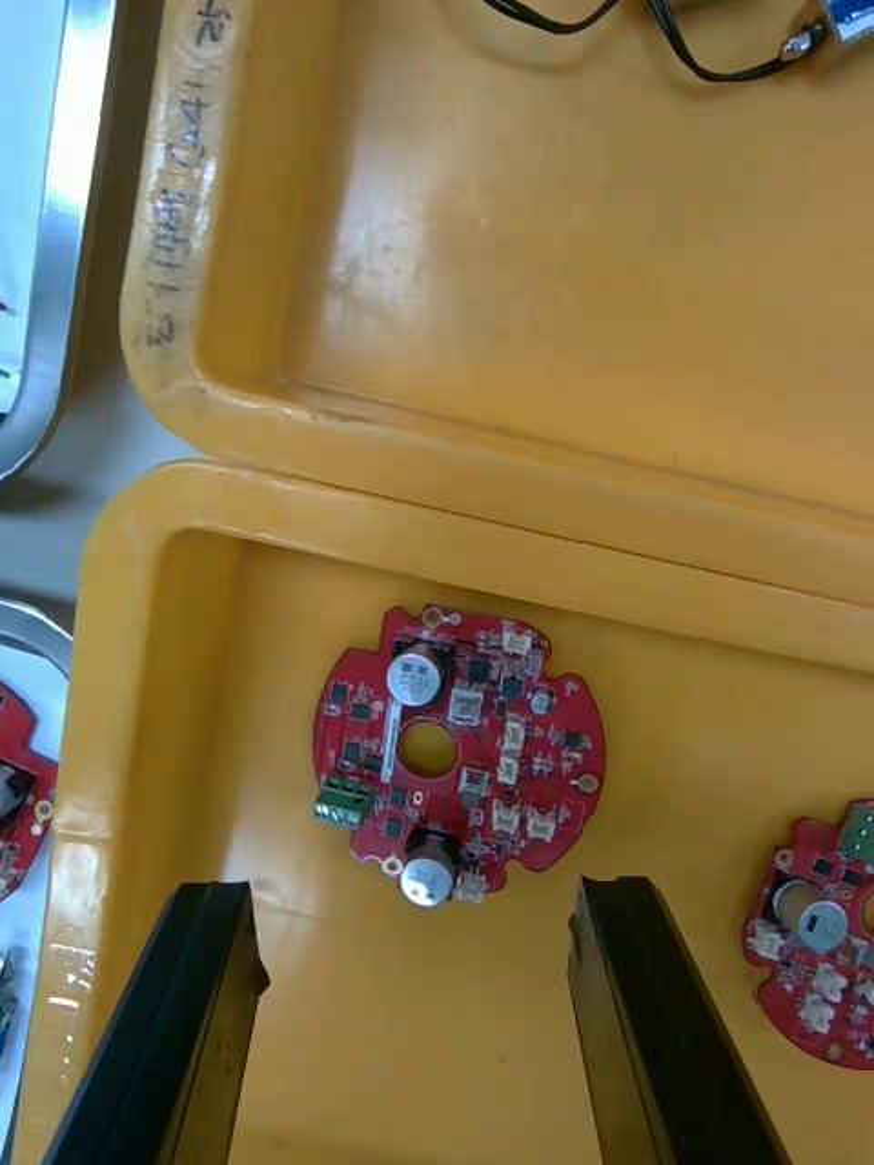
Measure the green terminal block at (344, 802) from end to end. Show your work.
Real size: about 1.7 cm
Opposite edges: (319, 794), (370, 811)
Apparent size = sqrt((370 - 319)^2 + (811 - 794)^2) = 54 px
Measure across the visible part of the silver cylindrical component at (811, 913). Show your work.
Real size: about 1.4 cm
Opposite edges: (795, 933), (826, 897)
Apparent size = sqrt((826 - 795)^2 + (933 - 897)^2) = 48 px
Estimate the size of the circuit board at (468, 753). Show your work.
Real size: about 9.1 cm
Opposite edges: (318, 703), (598, 797)
Apparent size = sqrt((598 - 318)^2 + (797 - 703)^2) = 295 px
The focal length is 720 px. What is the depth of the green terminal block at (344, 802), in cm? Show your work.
Distance from the camera = focal length * real size / apparent size = 720 * 1.7 / 54 = 22.7 cm
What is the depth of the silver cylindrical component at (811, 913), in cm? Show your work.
Distance from the camera = focal length * real size / apparent size = 720 * 1.4 / 48 = 21.0 cm
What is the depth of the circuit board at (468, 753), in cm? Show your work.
Distance from the camera = focal length * real size / apparent size = 720 * 9.1 / 295 = 22.2 cm
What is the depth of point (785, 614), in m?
0.156
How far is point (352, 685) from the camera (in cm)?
22.4
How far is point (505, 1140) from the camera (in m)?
0.260
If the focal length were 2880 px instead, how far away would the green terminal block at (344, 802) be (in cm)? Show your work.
Distance from the camera = focal length * real size / apparent size = 2880 * 1.7 / 54 = 90.7 cm
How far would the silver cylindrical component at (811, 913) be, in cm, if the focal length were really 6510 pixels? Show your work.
Distance from the camera = focal length * real size / apparent size = 6510 * 1.4 / 48 = 189.9 cm
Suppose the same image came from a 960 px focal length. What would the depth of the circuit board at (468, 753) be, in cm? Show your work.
Distance from the camera = focal length * real size / apparent size = 960 * 9.1 / 295 = 29.6 cm
